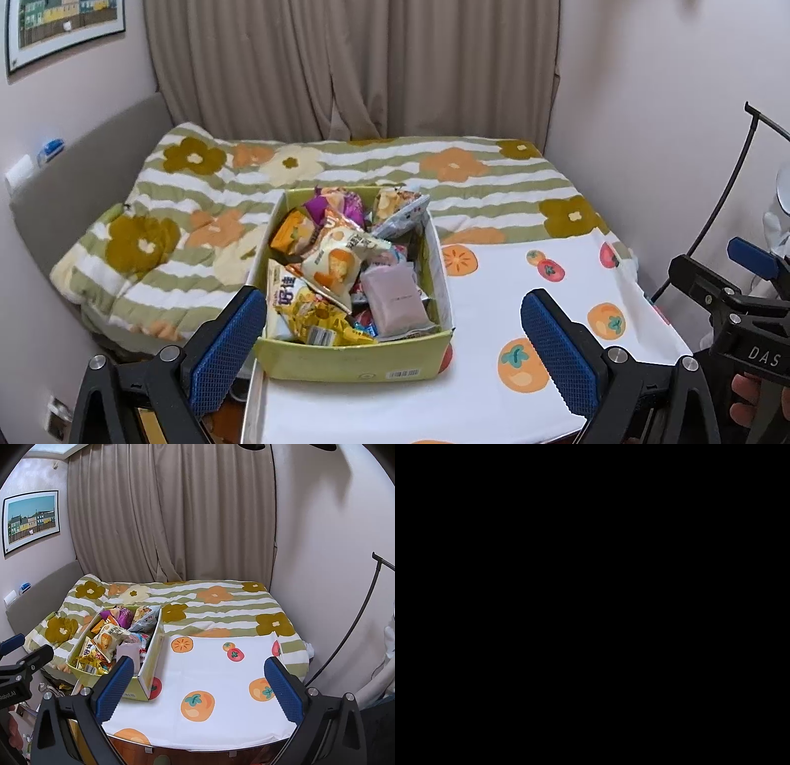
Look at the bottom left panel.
What's the z-distance of the spot at x=245, y=515 from the camera?
=> 129.1 centimeters
In terms of distance from the camera, does the spot at x=169, y=738 exceed the fruit-print table at x=223, y=684? True or false?
=> false
Let me know the depth of the spot at x=140, y=514.
=> 122.0 centimeters
Need to know how much deeper the spot at x=163, y=640 is than the spot at x=87, y=670.
=> 25.5 centimeters
